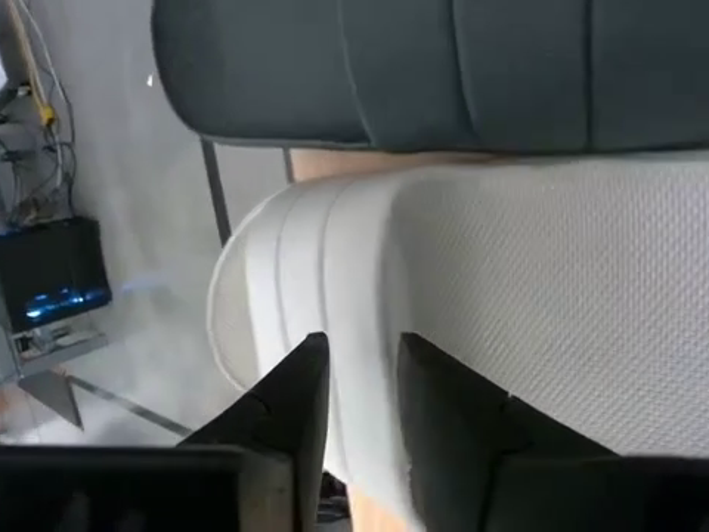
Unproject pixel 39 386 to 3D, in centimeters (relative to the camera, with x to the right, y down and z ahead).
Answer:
(-246.0, 94.0, 353.6)

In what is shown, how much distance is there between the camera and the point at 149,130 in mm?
1895

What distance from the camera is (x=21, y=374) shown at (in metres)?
2.271

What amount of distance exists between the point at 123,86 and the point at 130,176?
1.238ft

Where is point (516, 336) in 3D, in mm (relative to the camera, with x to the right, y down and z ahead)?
(43, 19, 131)

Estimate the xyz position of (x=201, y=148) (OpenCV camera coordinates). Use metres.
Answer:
(-0.559, -0.429, 1.717)

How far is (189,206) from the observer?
1846 millimetres

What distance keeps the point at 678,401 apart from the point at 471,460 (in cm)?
7.1

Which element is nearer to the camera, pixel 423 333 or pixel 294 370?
pixel 294 370

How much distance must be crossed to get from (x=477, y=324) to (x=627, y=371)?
0.122 ft

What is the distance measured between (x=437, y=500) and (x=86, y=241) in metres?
2.637

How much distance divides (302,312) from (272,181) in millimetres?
1444

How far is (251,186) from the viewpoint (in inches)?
63.21

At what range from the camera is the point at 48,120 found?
92.21 inches

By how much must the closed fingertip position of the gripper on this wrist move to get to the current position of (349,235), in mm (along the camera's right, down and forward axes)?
(-4, -29, 27)

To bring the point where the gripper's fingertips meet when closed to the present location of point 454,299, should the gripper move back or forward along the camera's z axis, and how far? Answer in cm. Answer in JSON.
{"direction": "forward", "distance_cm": 2.9}

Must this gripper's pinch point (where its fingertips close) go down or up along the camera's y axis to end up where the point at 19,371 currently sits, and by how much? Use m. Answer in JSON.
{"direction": "down", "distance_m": 0.510}

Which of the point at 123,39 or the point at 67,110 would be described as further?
the point at 67,110

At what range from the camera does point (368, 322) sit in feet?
0.449

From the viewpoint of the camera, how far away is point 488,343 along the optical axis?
0.448 feet

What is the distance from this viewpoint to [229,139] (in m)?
0.191

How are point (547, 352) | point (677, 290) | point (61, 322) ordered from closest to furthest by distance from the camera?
point (677, 290) < point (547, 352) < point (61, 322)

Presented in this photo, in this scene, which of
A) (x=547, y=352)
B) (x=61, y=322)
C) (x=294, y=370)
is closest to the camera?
(x=294, y=370)

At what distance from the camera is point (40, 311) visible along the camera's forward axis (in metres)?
2.189

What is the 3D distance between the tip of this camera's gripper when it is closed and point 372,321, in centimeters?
2.7

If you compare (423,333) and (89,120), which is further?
(89,120)

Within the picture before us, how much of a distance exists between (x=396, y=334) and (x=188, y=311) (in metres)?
2.049
